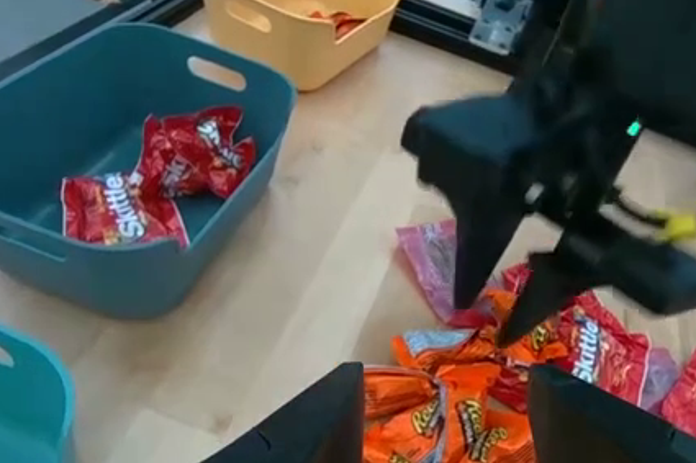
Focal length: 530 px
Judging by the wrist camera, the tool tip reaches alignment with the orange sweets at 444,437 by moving down.
